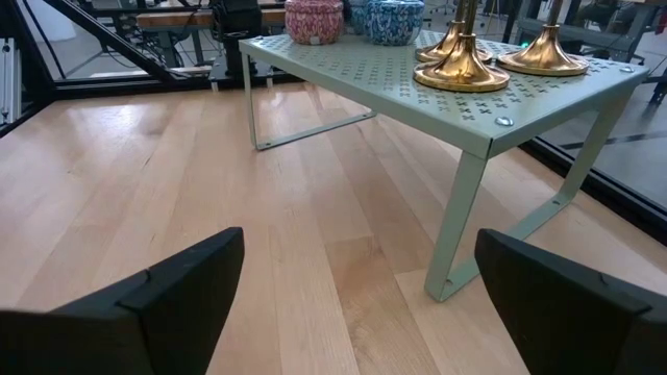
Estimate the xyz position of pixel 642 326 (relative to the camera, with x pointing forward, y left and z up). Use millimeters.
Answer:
(56, -52, -23)

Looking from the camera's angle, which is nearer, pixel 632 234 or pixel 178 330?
pixel 178 330

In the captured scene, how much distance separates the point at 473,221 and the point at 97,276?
33.3 centimetres

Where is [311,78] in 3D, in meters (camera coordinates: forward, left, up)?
(0.286, 0.018, 0.092)

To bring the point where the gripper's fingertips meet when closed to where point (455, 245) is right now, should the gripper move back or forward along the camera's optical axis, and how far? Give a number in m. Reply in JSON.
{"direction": "forward", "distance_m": 0.107}

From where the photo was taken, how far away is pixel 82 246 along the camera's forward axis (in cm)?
29.8

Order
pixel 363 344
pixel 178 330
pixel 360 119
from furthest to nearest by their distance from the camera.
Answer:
pixel 360 119
pixel 363 344
pixel 178 330

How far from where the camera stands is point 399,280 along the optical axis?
26.5cm

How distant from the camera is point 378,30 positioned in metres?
0.359

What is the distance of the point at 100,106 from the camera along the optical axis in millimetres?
598

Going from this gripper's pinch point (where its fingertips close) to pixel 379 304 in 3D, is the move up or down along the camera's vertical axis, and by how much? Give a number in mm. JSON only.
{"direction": "down", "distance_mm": 67}

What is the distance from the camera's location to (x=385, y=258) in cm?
28.6

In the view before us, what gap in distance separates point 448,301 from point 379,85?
0.540 ft

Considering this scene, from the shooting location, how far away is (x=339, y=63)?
29.5 centimetres

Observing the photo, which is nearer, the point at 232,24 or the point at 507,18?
the point at 232,24

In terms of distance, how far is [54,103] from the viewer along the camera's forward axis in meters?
0.617

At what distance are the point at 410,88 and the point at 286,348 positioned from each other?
192mm

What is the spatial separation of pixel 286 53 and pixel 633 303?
323 mm

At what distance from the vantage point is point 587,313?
66 millimetres

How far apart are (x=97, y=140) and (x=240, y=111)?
210 mm

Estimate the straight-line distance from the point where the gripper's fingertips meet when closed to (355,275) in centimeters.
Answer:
16.9

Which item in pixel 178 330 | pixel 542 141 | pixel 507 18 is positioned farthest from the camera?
pixel 507 18

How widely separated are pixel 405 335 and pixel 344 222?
0.411ft

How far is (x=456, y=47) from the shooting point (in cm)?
23.5

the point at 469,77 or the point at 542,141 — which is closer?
the point at 469,77

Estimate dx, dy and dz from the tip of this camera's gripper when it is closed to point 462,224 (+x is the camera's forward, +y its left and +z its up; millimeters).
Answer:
(97, -68, -4)

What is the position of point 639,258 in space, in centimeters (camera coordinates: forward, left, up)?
(28.4, -25.9, -6.0)
